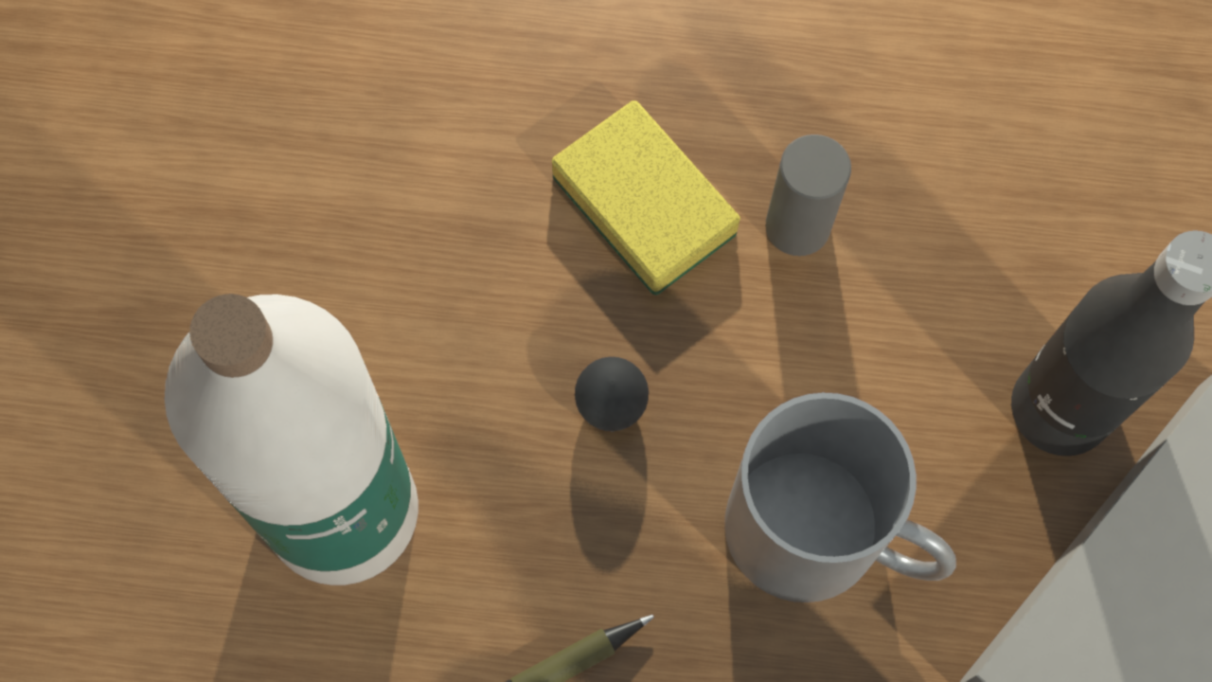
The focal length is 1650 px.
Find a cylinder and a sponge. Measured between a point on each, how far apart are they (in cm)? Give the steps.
Cylinder: pixel (807, 194), depth ≈ 91.6 cm
Sponge: pixel (645, 197), depth ≈ 98.1 cm
Gap in the image plane ≈ 8.8 cm
Depth gap = 98.1 − 91.6 = 6.5 cm
Distance = √(gap in the image plane² + depth gap²) = √(8.8² + 6.5²) = 10.9 cm
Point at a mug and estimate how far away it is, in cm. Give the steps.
Location: (826, 501)
Edges: (725, 513), (915, 480)
Apparent size = √((915 − 725)² + (513 − 480)²) = 193 px
True size ≈ 10.7 cm
Distance = focal length × true size / apparent size = 1650 × 10.7 / 193 = 91.5 cm
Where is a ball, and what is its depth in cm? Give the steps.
Location: (612, 393)
Edges: (611, 356), (611, 430)
Apparent size = 430 − 356 = 74 px
True size ≈ 4.2 cm
Distance = focal length × true size / apparent size = 1650 × 4.2 / 74 = 93.6 cm
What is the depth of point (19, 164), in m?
1.01
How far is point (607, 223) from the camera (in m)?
0.98
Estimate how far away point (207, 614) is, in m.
0.92
